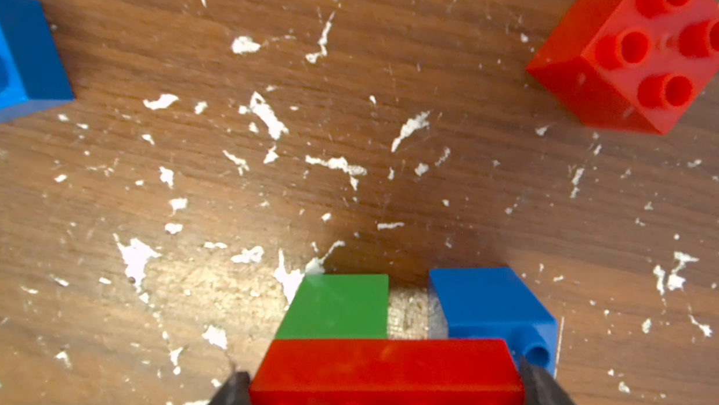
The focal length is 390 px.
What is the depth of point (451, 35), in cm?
13.4
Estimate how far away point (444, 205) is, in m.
0.143
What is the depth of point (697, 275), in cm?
15.0
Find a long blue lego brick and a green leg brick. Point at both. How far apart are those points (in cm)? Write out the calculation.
Long blue lego brick: at (483, 305), depth ≈ 12.1 cm
Green leg brick: at (340, 305), depth ≈ 12.5 cm
Difference in the image plane ≈ 4.4 cm
Depth difference = 12.5 − 12.1 = 0.4 cm
Total distance = √(difference in the image plane² + depth difference²) = √(4.4² + 0.4²) = 4.4 cm
